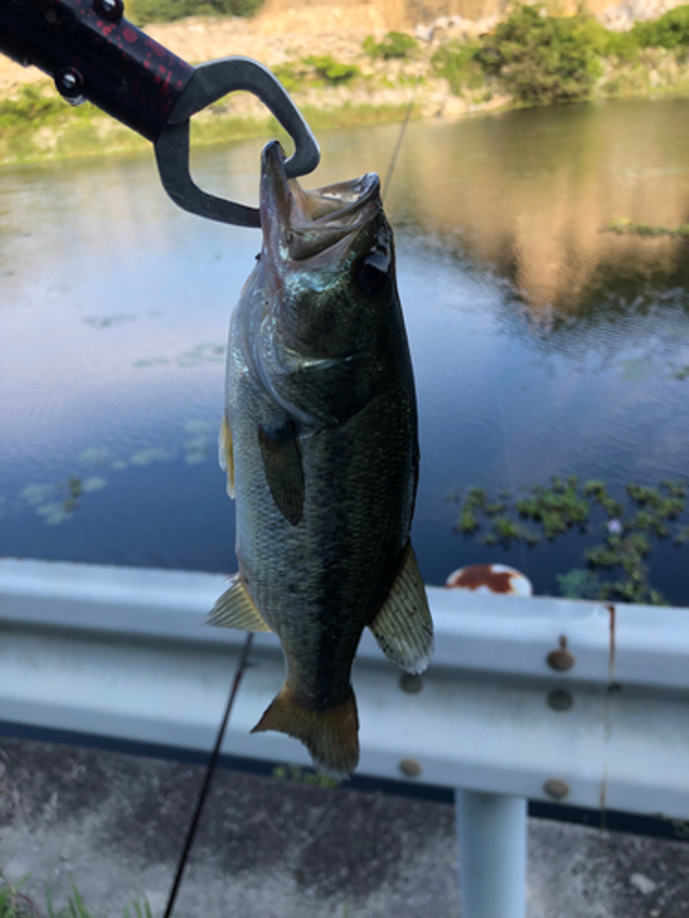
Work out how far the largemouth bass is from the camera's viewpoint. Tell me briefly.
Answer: The distance from the camera to the largemouth bass is 0.382 meters.
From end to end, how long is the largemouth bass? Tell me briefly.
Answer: Measured end to end, the largemouth bass is approximately 0.272 meters.
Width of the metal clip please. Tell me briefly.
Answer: The physical width of the metal clip comes out to 0.051 meters.
